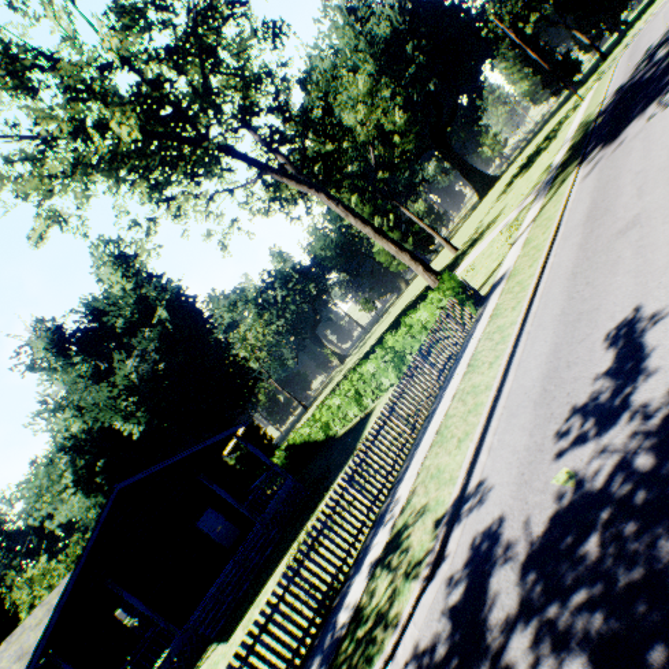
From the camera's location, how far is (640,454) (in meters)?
4.59

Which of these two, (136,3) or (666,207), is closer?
(666,207)

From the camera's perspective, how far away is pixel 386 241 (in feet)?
64.5

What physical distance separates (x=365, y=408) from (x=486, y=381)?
46.5 ft

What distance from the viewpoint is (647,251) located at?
786cm

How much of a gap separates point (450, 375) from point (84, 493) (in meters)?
31.7

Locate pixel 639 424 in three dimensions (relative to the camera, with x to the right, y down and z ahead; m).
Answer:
(3.70, 1.09, 4.93)

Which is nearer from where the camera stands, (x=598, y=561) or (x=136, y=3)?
(x=598, y=561)

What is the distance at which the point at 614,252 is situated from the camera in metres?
9.18

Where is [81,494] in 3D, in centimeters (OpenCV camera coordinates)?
(-1824, 1176, 3360)

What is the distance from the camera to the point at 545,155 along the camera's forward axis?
36.8 meters

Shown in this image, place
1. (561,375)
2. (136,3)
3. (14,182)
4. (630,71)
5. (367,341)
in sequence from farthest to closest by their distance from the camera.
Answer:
(367,341)
(630,71)
(14,182)
(136,3)
(561,375)

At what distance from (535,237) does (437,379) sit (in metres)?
7.61

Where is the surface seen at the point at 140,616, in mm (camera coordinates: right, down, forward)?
(-12246, 18100, 28838)

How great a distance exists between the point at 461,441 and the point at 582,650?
17.8ft

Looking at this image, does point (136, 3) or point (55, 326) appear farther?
point (55, 326)

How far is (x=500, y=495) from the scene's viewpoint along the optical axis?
6.52m

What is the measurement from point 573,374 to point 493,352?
4219 millimetres

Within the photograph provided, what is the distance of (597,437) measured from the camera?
5.46 m

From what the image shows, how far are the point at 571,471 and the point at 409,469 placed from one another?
5507 millimetres

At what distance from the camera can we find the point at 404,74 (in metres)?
59.6

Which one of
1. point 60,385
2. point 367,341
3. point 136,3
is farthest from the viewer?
point 367,341

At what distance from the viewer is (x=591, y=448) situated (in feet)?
17.7
